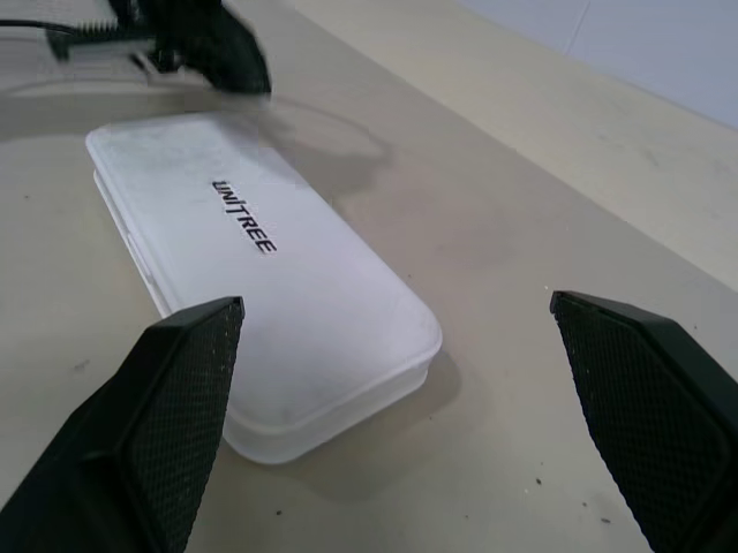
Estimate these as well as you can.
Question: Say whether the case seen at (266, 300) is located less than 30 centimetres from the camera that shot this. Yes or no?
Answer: yes

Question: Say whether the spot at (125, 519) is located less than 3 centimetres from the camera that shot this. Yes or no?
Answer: no

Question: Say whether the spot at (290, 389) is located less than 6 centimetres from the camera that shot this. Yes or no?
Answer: no

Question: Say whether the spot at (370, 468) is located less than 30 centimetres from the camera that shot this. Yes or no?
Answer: yes

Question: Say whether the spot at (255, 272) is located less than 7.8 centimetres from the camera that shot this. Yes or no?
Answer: no

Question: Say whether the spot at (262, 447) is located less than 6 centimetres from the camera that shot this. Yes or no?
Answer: no

